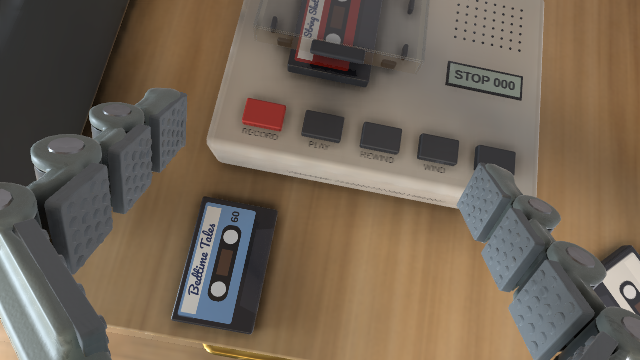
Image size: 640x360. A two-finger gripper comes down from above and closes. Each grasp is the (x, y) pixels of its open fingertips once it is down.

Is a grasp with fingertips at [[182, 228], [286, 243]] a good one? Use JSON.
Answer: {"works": true}

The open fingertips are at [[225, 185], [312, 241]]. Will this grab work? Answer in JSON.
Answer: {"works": false, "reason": "slips"}

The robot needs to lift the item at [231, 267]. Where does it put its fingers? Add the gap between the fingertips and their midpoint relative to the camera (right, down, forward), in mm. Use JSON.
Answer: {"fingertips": [[176, 253], [279, 272]], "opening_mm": 86, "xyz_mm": [-76, 68, 304]}

